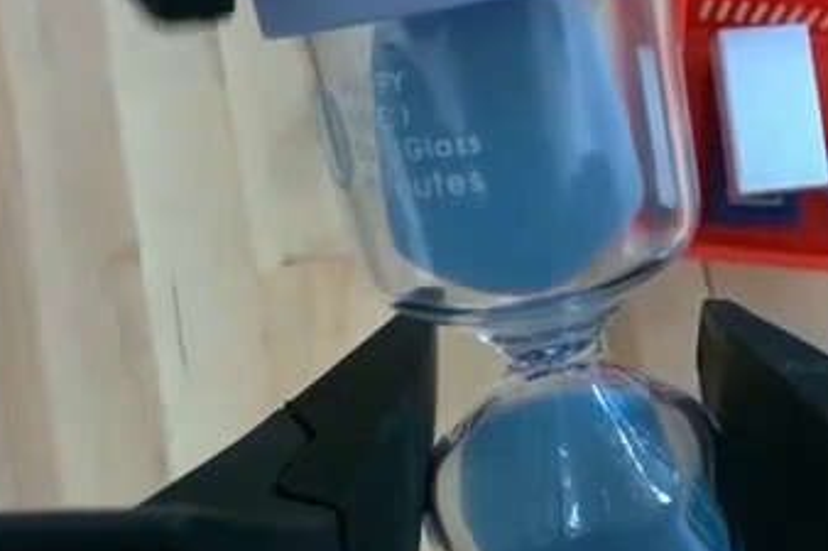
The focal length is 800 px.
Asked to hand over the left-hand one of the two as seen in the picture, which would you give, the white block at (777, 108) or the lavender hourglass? The lavender hourglass
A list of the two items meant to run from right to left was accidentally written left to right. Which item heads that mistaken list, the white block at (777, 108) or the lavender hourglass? The lavender hourglass
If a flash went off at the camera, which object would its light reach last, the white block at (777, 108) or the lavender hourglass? The white block
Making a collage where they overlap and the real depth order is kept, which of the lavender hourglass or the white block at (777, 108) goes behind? The white block
